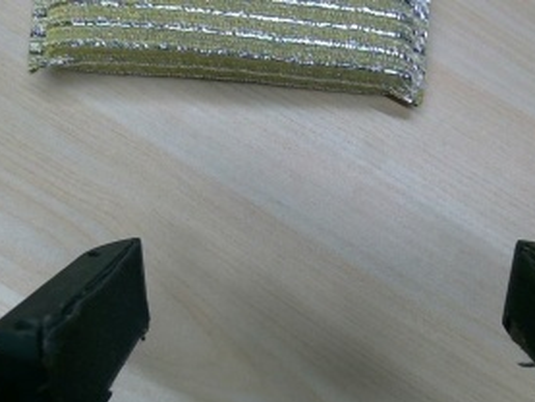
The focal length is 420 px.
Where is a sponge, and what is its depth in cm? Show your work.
Position in the image: (228, 37)
Endpoints: (29, 53), (425, 53)
Apparent size = 425 - 29 = 396 px
True size ~ 13.1 cm
Distance = focal length * true size / apparent size = 420 * 13.1 / 396 = 13.9 cm
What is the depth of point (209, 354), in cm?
12.8
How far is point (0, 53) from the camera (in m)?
0.140
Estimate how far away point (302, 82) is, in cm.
14.2
